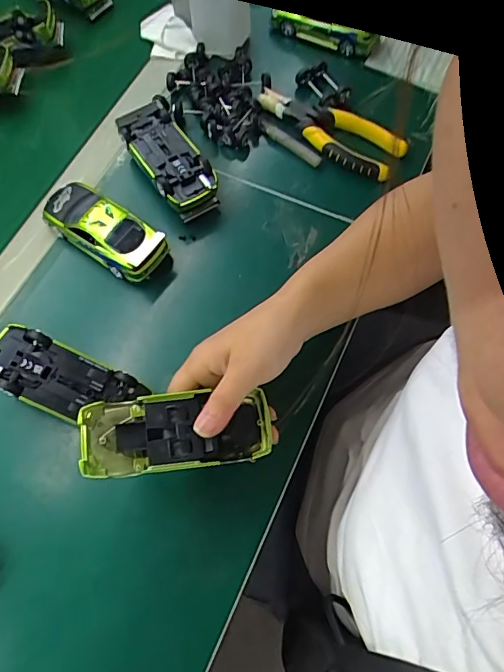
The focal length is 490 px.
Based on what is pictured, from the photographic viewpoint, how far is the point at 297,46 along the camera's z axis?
1.880 ft

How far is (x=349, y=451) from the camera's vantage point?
45.0 cm

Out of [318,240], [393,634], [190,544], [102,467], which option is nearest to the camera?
[393,634]

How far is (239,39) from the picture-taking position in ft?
1.744

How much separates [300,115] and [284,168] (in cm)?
6.1

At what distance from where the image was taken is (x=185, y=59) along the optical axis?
530mm

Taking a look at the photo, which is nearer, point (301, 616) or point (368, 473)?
point (368, 473)

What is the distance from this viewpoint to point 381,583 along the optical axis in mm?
296

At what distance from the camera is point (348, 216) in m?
0.486

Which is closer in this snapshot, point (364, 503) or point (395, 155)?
point (364, 503)

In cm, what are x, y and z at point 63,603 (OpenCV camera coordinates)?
(-14.0, 19.8, 36.0)

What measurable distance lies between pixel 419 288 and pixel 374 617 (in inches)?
10.17

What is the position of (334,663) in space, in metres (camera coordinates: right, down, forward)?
(0.062, 0.245, 0.364)

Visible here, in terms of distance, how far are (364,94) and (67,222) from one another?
13.41 inches

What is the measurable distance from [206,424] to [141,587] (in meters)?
0.143

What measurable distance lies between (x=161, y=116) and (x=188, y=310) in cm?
19.7

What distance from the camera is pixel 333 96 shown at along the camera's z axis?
51.1 cm

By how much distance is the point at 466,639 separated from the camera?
213 mm

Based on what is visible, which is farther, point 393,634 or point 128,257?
point 128,257

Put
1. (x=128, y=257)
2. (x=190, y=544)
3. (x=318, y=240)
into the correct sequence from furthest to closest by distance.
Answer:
(x=318, y=240), (x=128, y=257), (x=190, y=544)

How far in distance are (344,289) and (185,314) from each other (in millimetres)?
161

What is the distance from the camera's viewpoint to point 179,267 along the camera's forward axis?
0.467 meters

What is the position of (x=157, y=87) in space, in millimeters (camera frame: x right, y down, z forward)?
(-106, -276, 542)
